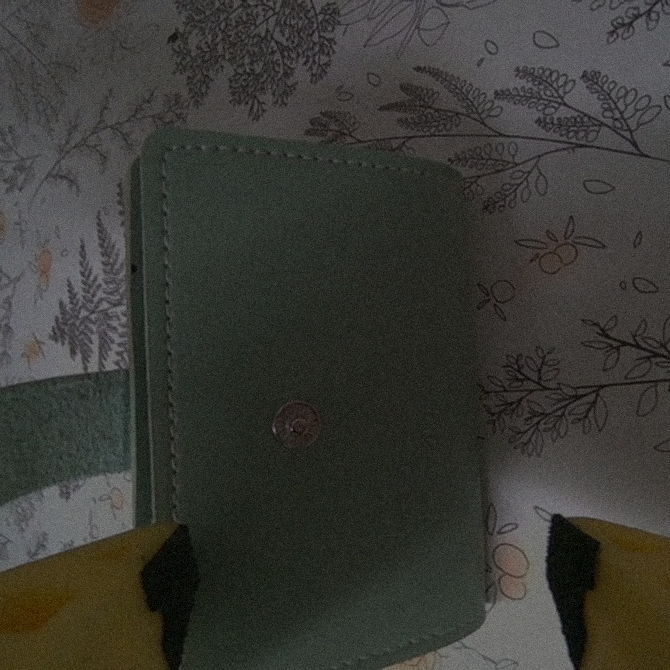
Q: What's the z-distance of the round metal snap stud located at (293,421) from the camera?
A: 10.3 cm or so.
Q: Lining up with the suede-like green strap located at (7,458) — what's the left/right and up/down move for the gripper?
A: 6.4 cm to the left and 1.2 cm up in the gripper frame.
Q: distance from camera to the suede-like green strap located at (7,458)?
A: I'd estimate 9.5 cm.
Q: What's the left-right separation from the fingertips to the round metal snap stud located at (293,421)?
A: It's 1.4 cm to the left.
